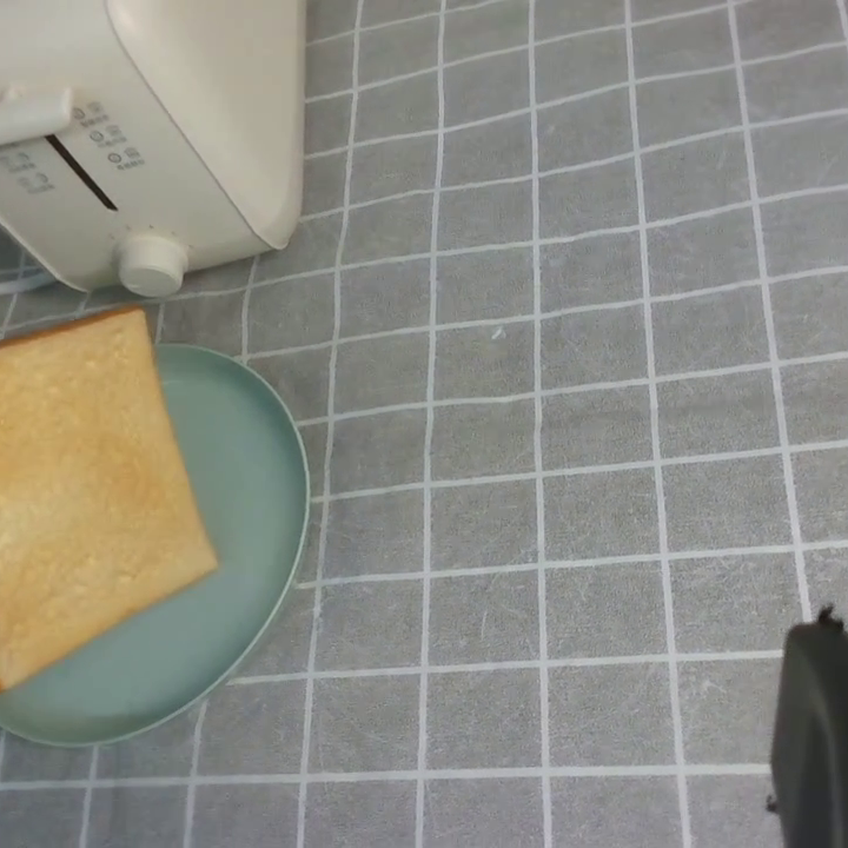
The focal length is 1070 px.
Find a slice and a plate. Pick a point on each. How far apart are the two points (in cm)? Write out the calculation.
Slice: pixel (44, 487), depth ≈ 37.2 cm
Plate: pixel (138, 675), depth ≈ 46.5 cm
Gap in the image plane ≈ 8.6 cm
Depth gap = 46.5 - 37.2 = 9.3 cm
Distance = √(gap in the image plane² + depth gap²) = √(8.6² + 9.3²) = 12.7 cm
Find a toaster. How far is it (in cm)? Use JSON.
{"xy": [107, 110], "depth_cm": 42.3}
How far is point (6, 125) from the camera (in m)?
0.41
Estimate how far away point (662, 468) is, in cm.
43.1
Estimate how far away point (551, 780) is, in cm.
39.4
